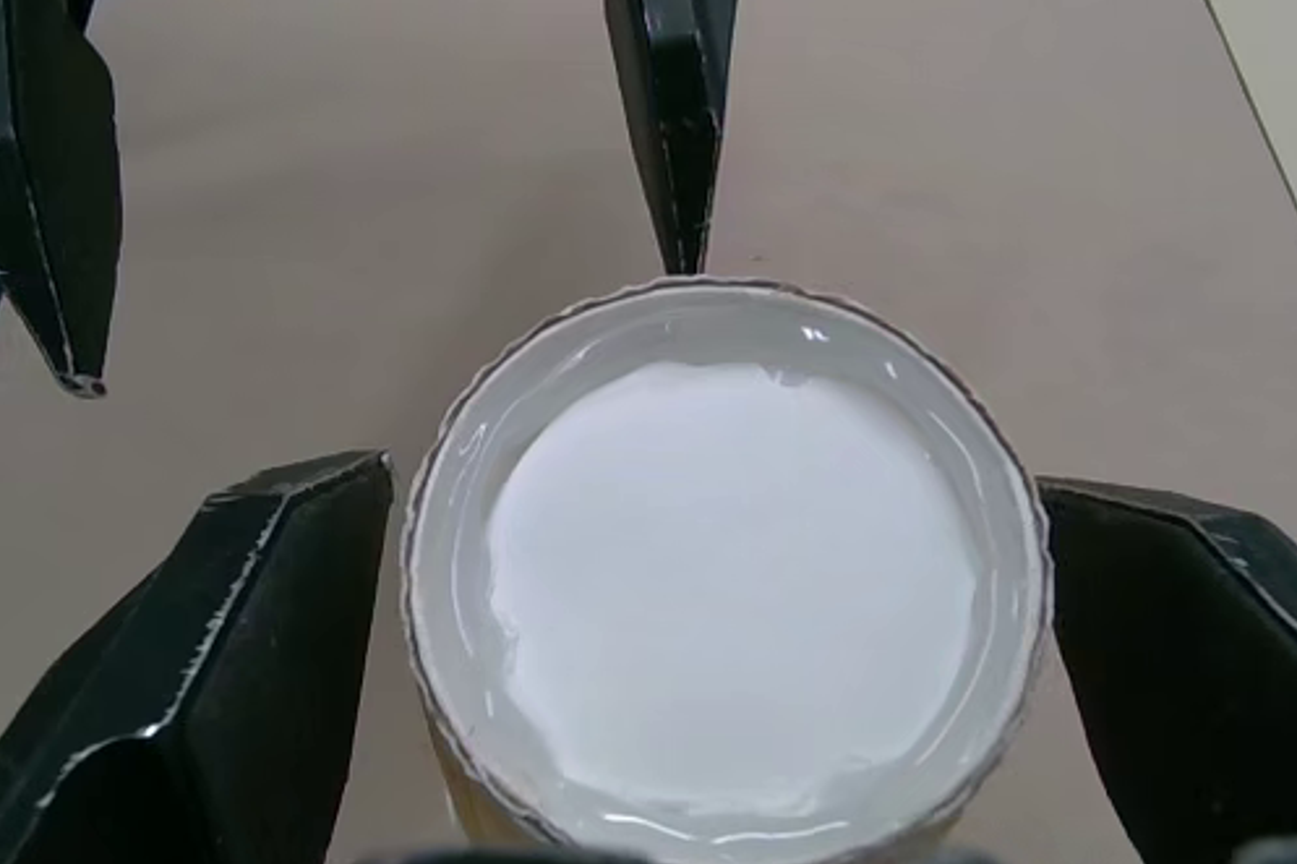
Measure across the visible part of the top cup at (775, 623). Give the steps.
Real size ≈ 5.4 cm
Edges: (424, 465), (1011, 730)
Size in pixels = √((1011 − 424)² + (730 − 465)²) = 644 px
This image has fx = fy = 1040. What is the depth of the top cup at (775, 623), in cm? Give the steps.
Distance from the camera = focal length × real size ÷ size in pixels = 1040 × 5.4 ÷ 644 = 8.7 cm
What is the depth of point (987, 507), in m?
0.091
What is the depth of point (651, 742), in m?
0.079
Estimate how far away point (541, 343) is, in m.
0.099
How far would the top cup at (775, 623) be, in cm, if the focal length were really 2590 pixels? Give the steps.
Distance from the camera = focal length × real size ÷ size in pixels = 2590 × 5.4 ÷ 644 = 21.7 cm
